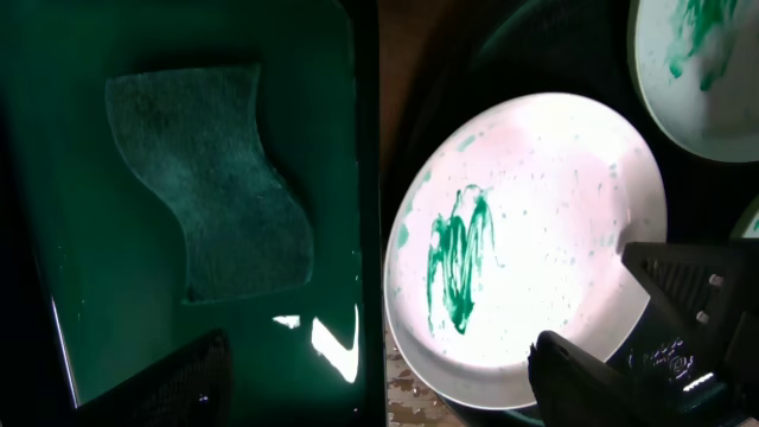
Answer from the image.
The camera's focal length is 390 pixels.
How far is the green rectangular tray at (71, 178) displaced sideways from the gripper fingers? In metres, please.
Left: 0.16 metres
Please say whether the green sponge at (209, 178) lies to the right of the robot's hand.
No
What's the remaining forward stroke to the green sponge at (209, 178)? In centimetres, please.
~11 centimetres
